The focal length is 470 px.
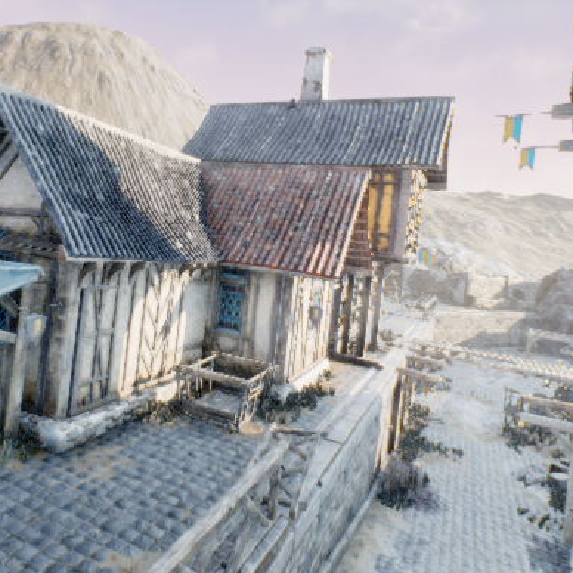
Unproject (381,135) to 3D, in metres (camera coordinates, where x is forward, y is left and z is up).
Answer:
(17.26, -3.41, 5.59)

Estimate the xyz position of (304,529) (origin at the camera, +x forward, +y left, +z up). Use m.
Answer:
(7.74, -0.22, -3.63)

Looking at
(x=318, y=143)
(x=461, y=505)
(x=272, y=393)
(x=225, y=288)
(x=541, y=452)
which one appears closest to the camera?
(x=272, y=393)

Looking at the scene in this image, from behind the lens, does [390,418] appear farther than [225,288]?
Yes

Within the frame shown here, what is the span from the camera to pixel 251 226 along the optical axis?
42.4 feet

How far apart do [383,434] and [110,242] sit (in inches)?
459

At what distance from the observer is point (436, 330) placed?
40.0 meters

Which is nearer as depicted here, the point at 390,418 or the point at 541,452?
the point at 390,418

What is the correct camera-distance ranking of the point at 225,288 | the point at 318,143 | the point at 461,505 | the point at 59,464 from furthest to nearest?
the point at 318,143 → the point at 461,505 → the point at 225,288 → the point at 59,464

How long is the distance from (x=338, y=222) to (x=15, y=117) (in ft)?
25.9

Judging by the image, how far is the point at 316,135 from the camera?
1807cm

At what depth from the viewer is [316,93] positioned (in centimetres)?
1935

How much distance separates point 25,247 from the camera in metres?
8.42

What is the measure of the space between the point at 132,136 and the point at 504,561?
14.2 meters

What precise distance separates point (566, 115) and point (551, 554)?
11.5 metres

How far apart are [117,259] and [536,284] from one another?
53.5 metres

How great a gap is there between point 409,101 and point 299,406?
12.3 m

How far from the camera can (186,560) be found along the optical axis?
614cm

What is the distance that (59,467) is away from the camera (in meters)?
7.66

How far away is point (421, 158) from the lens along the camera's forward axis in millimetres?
15854

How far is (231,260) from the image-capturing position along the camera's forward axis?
1224 cm

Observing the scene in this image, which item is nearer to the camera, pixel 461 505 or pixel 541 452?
pixel 461 505

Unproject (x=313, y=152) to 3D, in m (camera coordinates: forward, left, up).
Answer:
(17.35, -0.96, 5.02)
